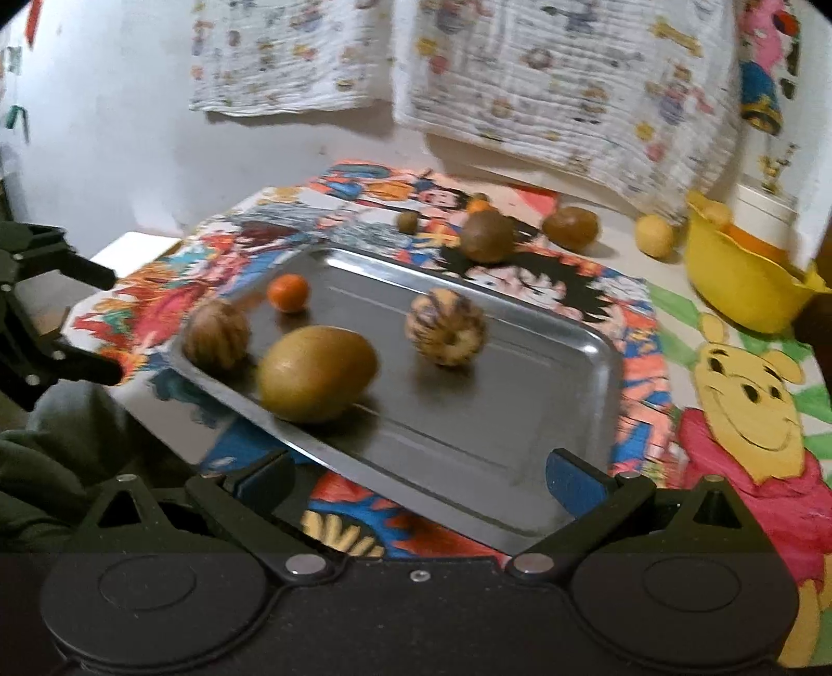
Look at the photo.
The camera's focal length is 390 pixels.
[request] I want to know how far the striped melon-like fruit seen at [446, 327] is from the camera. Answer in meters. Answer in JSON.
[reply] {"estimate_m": 0.242}
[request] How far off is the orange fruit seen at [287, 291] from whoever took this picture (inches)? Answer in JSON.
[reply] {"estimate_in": 11.4}
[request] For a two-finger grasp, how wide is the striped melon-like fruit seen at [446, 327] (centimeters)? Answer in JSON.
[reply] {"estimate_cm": 5.3}
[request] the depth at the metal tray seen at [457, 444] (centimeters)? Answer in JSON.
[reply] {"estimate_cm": 22.2}
